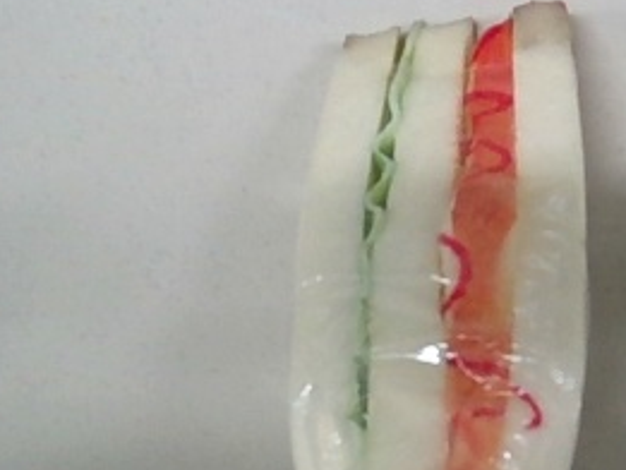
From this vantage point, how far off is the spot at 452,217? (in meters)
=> 0.162 m
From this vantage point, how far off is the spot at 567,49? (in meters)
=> 0.179 m
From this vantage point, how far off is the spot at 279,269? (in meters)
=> 0.219 m
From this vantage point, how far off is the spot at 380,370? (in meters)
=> 0.152 m
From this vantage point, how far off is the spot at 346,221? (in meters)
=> 0.169 m
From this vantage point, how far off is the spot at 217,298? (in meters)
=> 0.225 m
